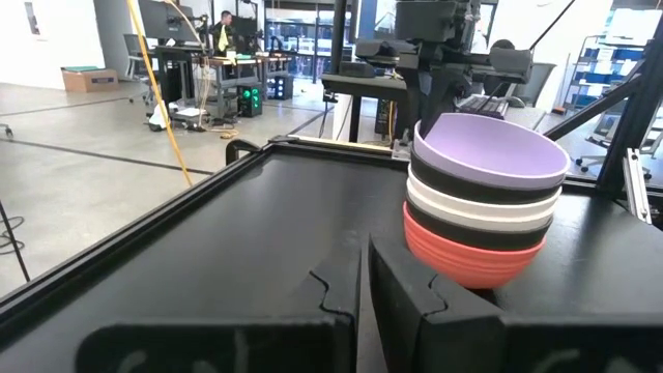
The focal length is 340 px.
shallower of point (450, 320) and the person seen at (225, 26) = Point (450, 320).
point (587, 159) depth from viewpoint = 3.52m.
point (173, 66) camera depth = 4.59m.
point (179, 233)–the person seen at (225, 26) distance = 4.65m.
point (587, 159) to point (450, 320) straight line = 4.39m.
